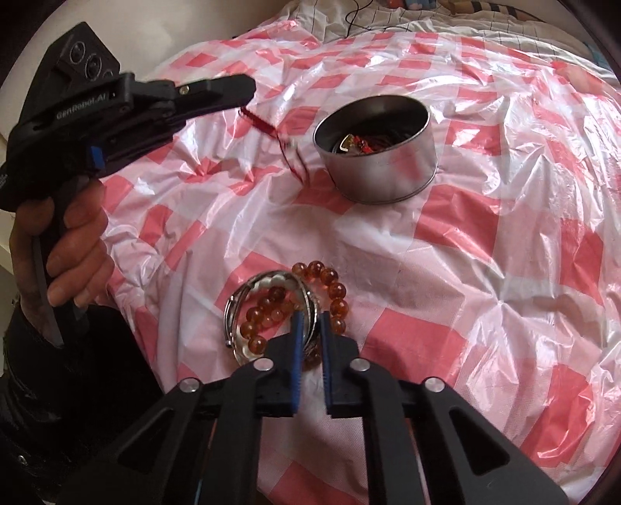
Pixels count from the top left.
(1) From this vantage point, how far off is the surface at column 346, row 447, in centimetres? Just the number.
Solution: 9.1
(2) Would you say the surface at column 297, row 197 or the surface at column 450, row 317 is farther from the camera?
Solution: surface at column 297, row 197
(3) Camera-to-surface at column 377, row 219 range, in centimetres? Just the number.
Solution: 16.4
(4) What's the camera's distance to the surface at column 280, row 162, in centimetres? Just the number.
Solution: 25.4
